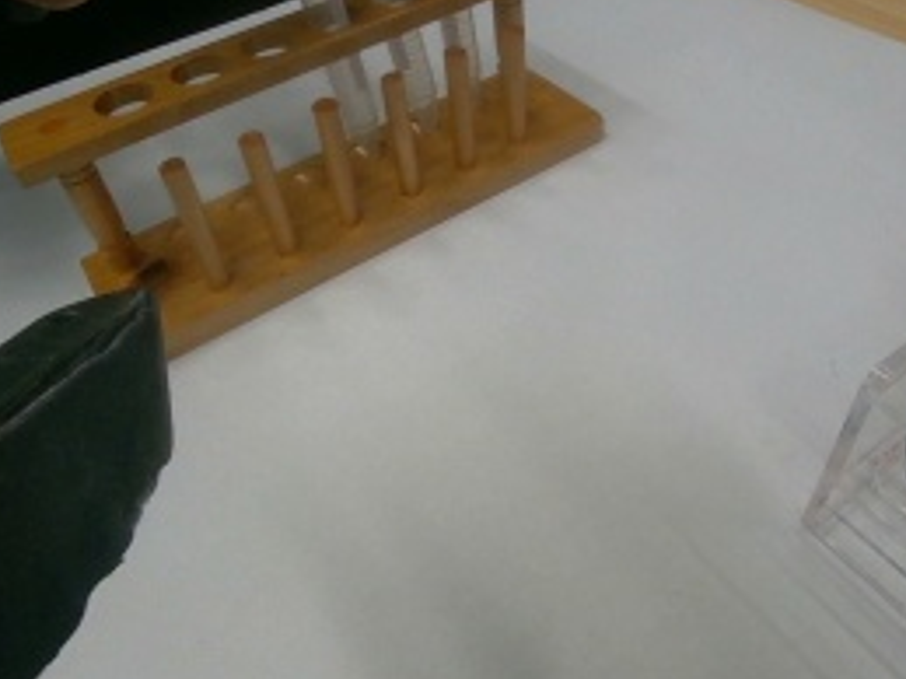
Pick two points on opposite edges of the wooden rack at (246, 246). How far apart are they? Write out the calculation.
Real span ~ 19.6 cm
Edge pixels: (92, 237), (531, 72)
Span in pixels = sqrt((531 - 92)**2 + (237 - 72)**2) = 469 px
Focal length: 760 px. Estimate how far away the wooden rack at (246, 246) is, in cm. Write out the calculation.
Depth = focal length * real span / span in pixels = 760 * 19.6 / 469 = 31.8 cm
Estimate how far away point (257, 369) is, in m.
0.294
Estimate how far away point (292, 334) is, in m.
0.305
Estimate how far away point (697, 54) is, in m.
0.428
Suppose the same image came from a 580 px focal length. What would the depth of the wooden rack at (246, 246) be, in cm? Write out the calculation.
Depth = focal length * real span / span in pixels = 580 * 19.6 / 469 = 24.2 cm
